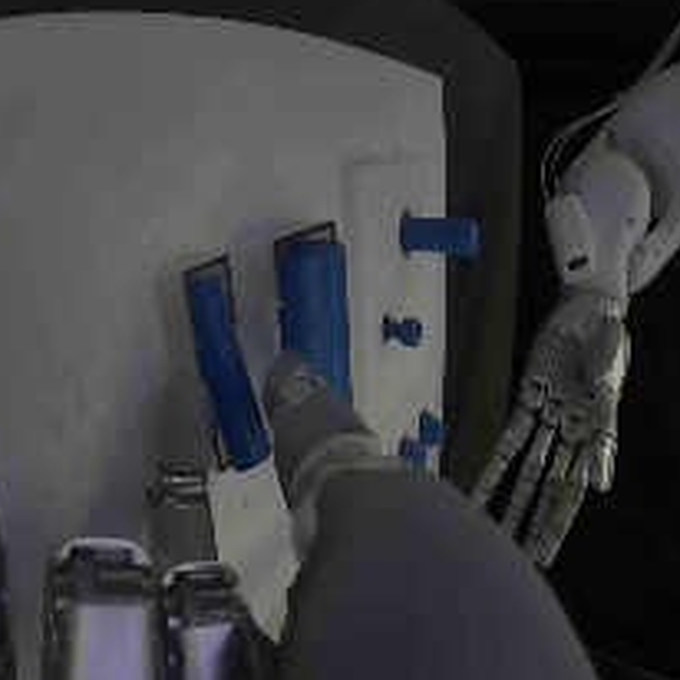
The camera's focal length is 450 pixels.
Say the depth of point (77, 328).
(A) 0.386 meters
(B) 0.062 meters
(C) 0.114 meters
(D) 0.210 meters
(C) 0.114 meters
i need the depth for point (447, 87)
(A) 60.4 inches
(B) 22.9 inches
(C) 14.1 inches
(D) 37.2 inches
(C) 14.1 inches
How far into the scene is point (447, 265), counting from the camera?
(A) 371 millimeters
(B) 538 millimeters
(A) 371 millimeters
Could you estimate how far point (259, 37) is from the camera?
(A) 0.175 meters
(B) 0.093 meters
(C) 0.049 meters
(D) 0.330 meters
(A) 0.175 meters
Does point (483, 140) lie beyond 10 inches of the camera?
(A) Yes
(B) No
(A) Yes
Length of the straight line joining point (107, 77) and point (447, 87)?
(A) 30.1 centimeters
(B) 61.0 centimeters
(A) 30.1 centimeters
